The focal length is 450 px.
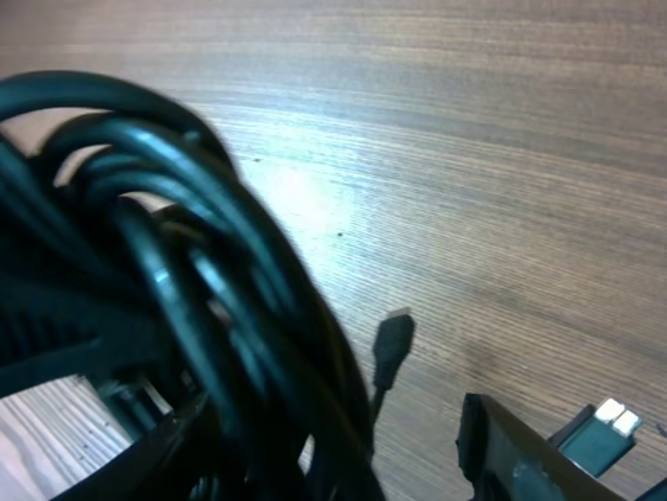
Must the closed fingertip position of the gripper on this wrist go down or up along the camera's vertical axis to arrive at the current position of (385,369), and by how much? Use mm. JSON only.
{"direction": "down", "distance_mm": 44}

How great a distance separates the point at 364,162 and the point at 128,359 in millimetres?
261

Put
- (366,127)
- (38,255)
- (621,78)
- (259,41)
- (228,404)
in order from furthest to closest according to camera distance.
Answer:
(259,41) > (366,127) > (621,78) > (38,255) > (228,404)

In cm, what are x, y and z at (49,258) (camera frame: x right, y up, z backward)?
(-6.3, -0.2, -10.2)

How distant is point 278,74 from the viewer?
40.3cm

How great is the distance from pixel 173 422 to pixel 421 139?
11.26 inches

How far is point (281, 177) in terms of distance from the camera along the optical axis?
377 millimetres

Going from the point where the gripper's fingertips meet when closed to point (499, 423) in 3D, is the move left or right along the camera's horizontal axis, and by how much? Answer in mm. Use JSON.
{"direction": "right", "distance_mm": 26}

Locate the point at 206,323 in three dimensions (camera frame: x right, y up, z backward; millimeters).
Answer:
(-22, -13, -79)

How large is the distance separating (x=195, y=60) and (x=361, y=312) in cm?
31.8

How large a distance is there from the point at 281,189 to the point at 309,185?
0.026 metres

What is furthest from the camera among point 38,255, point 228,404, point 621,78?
point 621,78

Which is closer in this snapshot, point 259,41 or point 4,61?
point 259,41

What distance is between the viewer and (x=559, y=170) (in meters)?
0.277

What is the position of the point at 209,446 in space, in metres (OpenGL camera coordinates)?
(-0.023, -0.037, -0.086)

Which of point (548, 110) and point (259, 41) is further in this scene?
point (259, 41)

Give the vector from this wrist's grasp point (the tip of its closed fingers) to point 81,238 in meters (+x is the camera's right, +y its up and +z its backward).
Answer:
(-0.058, 0.037, -0.005)

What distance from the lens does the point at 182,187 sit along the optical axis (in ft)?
0.269

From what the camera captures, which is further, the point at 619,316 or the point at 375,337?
the point at 375,337

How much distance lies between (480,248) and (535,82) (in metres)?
0.118

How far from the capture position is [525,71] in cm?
30.0

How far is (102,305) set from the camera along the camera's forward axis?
0.100 metres

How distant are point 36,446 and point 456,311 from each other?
1.424 ft

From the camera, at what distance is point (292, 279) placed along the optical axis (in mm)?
79

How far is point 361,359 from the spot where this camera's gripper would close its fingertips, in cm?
22.1

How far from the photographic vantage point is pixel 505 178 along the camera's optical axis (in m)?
0.292

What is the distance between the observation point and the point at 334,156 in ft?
1.172
